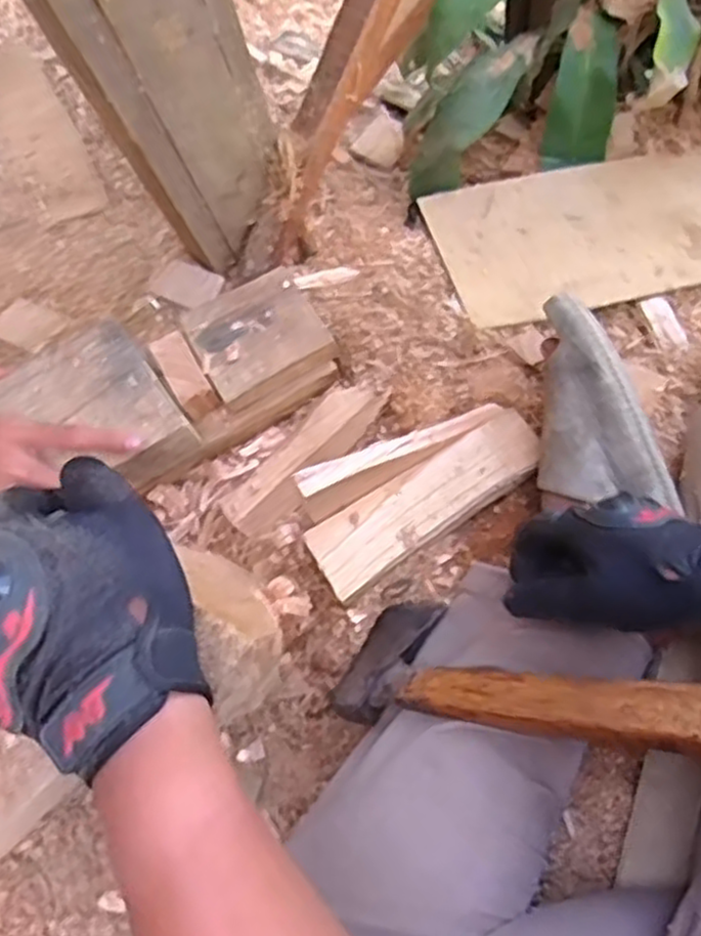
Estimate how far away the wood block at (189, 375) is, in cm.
62.3
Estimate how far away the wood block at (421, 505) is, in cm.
65.3
